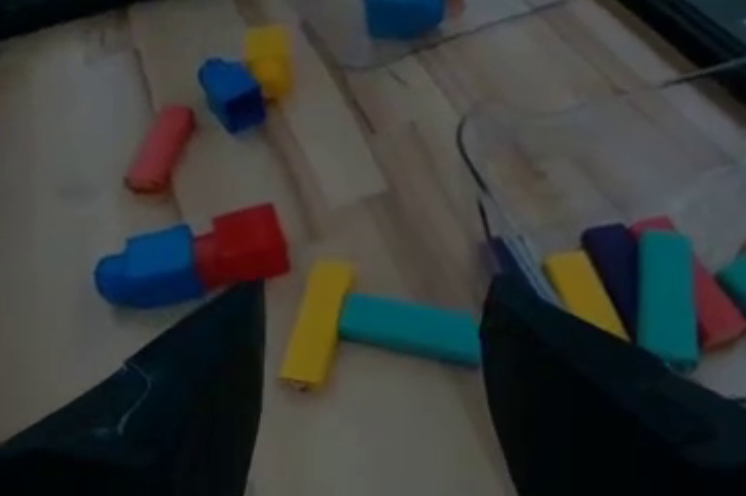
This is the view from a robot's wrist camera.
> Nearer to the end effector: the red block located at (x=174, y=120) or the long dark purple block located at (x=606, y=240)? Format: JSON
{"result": "long dark purple block"}
